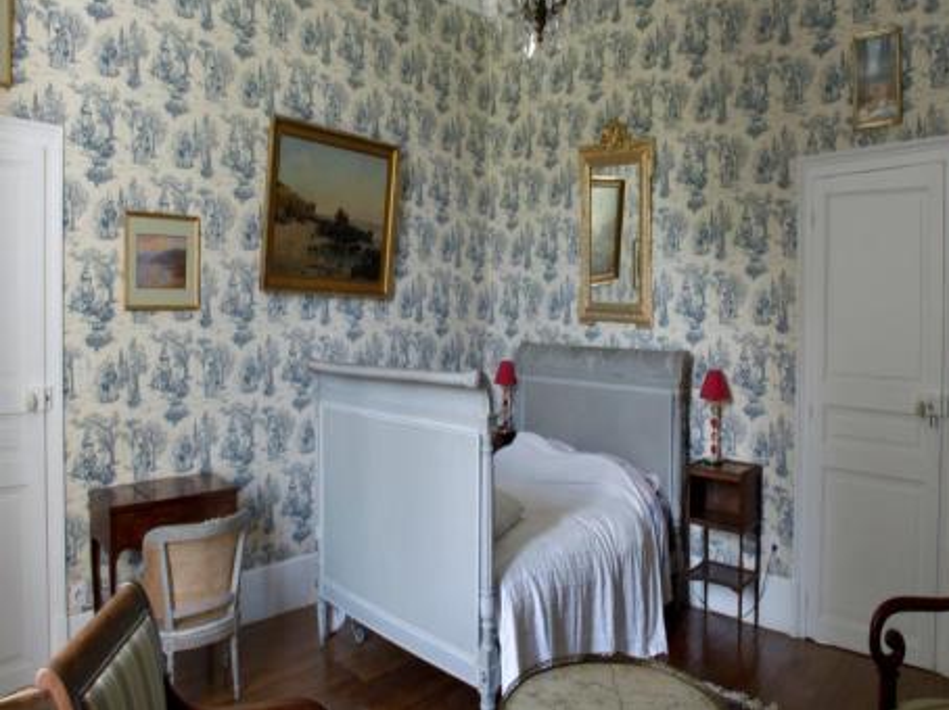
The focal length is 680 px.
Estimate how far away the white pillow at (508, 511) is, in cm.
290.3
